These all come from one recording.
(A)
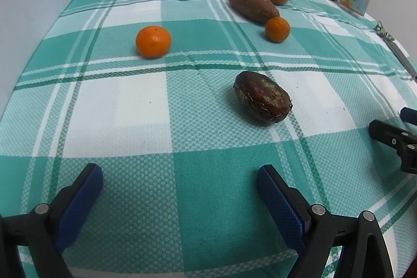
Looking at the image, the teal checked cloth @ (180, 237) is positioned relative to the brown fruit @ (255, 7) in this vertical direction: down.
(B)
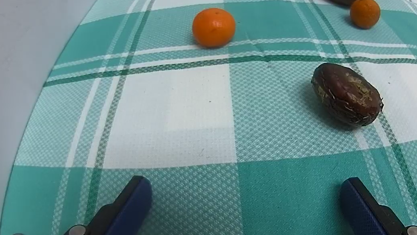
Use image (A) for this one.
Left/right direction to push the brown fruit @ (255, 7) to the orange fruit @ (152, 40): left.
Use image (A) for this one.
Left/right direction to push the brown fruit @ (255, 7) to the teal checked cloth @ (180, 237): left.
